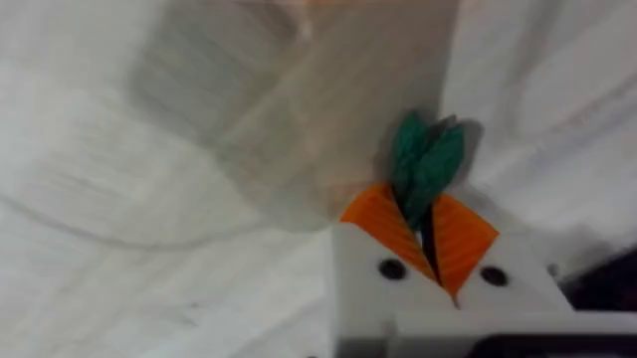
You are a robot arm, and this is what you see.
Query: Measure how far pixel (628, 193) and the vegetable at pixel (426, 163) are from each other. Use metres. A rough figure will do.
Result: My estimate is 0.16m.
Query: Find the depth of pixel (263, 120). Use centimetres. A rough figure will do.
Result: Roughly 17cm.
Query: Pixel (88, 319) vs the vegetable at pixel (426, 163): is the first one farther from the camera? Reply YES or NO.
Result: YES
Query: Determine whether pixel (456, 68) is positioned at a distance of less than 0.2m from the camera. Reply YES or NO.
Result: YES
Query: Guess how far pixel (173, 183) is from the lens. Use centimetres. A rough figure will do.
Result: It's about 18cm away.
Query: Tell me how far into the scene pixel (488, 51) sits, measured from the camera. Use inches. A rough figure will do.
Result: 6in from the camera.
